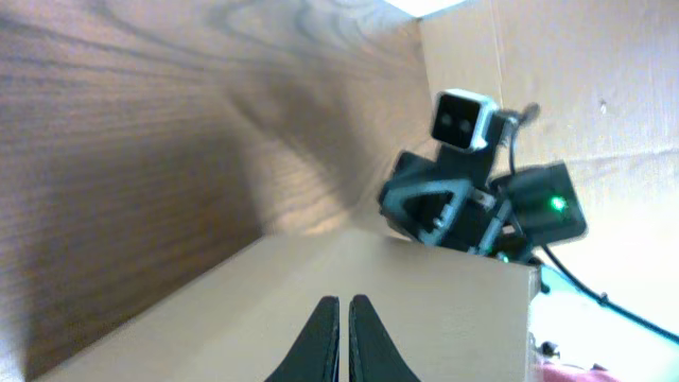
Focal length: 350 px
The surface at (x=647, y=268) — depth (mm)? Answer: 730 millimetres
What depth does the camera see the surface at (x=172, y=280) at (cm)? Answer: 25.5 centimetres
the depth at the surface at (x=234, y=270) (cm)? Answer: 27.9 centimetres
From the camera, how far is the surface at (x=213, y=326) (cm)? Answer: 20.4 centimetres
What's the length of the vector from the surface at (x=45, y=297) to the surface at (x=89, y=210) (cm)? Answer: 5.3 centimetres
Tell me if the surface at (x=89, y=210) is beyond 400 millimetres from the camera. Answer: no
